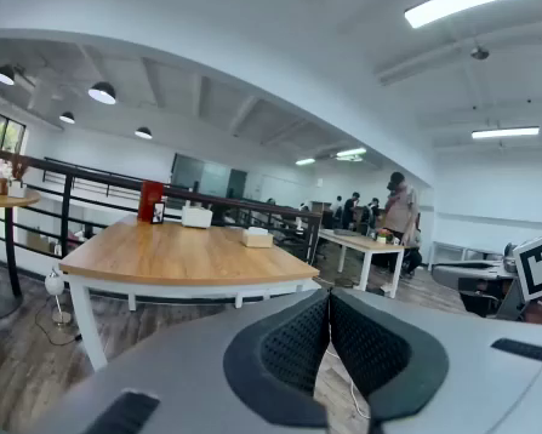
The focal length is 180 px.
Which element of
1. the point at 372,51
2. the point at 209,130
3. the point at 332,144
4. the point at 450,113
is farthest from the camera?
the point at 209,130

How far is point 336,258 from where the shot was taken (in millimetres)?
3811

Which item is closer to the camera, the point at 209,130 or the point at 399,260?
the point at 399,260

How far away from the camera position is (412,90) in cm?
218.5

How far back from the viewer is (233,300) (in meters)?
1.835

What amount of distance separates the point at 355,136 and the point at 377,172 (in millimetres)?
3473

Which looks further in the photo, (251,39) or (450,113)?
(450,113)

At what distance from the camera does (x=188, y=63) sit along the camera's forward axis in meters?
1.430

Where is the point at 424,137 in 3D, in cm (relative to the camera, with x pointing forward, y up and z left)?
(308.1, 187.3, -353.9)

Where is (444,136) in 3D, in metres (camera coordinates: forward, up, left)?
(2.873, 1.926, -4.055)

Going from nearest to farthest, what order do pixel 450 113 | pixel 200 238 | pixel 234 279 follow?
1. pixel 234 279
2. pixel 200 238
3. pixel 450 113

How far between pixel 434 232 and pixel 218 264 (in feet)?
16.563

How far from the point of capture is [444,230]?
10.675ft

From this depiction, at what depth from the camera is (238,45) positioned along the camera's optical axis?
4.927ft

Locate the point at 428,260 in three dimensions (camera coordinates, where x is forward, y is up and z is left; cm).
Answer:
(346.8, -120.7, -380.6)

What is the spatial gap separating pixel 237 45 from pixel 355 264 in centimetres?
402.9

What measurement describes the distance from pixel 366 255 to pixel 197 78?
17.074 feet

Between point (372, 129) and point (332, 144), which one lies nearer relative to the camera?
point (372, 129)

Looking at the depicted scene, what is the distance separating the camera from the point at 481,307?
0.435 ft

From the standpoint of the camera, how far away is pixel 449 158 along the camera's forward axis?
3.143 meters

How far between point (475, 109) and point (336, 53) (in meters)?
2.941

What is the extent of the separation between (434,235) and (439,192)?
1.172 metres

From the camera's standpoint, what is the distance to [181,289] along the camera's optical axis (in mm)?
629
